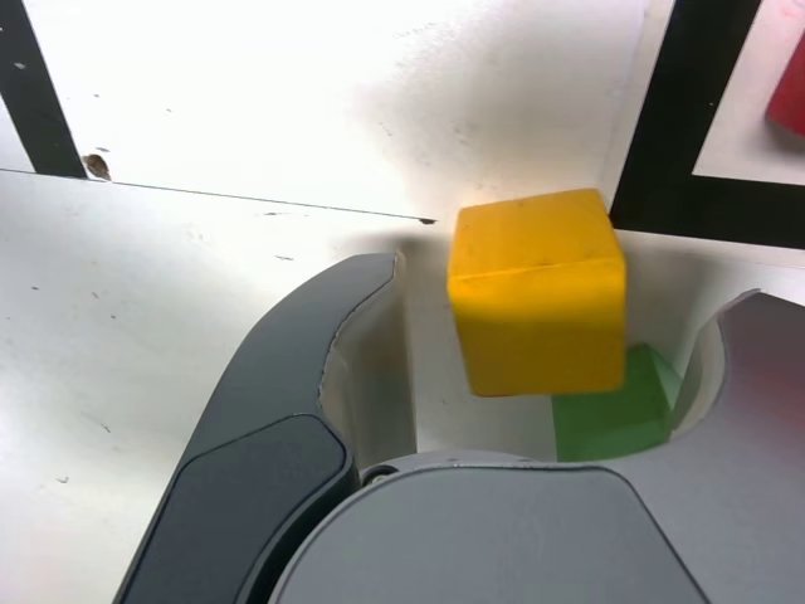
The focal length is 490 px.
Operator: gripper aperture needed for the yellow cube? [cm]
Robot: 3.9
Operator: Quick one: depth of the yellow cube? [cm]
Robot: 10.9
